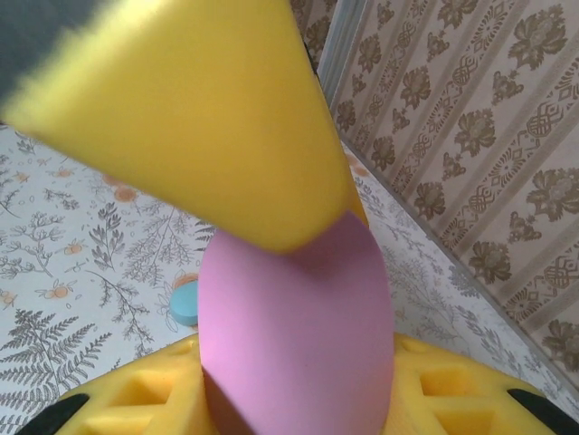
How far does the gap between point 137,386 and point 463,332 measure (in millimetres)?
467

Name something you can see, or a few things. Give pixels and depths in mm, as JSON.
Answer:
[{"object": "light blue case", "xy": [185, 304], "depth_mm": 355}]

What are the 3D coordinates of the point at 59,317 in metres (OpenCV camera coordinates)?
(-0.226, 0.097, 0.339)

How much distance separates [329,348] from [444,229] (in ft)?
1.918

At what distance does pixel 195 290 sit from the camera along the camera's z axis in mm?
368

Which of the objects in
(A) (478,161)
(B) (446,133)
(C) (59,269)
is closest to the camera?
(C) (59,269)

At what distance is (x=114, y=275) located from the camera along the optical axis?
38.6 centimetres

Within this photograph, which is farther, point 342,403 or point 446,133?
point 446,133

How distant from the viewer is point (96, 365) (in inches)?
12.47

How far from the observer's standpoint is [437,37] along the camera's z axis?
1.839ft

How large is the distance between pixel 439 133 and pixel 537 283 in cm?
26.7

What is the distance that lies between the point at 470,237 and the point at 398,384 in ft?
1.825

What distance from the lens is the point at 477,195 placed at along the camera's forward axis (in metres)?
0.538

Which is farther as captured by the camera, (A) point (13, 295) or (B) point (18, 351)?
(A) point (13, 295)

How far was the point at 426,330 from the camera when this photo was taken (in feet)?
1.430

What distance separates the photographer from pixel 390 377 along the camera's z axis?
68mm

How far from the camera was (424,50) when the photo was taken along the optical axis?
1.920 feet

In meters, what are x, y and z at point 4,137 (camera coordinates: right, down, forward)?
(-0.412, -0.114, 0.501)
